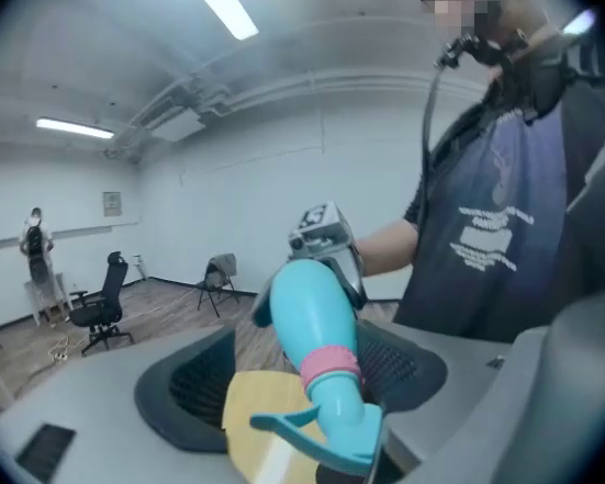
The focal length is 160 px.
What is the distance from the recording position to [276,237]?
2618mm

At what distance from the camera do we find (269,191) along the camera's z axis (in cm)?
252.1

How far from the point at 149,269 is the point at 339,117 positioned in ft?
18.61

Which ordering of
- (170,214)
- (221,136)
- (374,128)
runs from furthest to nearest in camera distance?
(170,214) → (221,136) → (374,128)

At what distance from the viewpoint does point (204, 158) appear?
267.7cm

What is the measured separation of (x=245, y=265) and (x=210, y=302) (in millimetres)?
928

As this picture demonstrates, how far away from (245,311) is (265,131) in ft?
9.51

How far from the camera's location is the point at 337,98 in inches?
80.21

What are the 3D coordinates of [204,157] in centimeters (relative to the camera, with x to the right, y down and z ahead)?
(-185.7, -162.0, 267.2)

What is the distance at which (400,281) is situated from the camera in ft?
7.55

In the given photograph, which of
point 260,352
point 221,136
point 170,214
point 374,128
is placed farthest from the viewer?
point 170,214

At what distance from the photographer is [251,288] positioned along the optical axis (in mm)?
2875

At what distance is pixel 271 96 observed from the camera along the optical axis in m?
1.83

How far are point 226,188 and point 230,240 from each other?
0.94m

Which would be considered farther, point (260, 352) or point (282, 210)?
point (282, 210)

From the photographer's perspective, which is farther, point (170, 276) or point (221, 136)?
point (170, 276)

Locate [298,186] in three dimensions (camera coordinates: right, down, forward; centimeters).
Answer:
(-6.3, -84.4, 241.6)

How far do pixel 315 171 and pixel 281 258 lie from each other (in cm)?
144.8

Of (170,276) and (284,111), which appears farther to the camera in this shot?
(170,276)

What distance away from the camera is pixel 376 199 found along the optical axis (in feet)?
7.28

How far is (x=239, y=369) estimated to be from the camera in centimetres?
130.8

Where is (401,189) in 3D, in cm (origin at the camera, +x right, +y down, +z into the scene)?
(141.1, -74.6, 211.9)

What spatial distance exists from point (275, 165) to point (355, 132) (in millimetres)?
1306
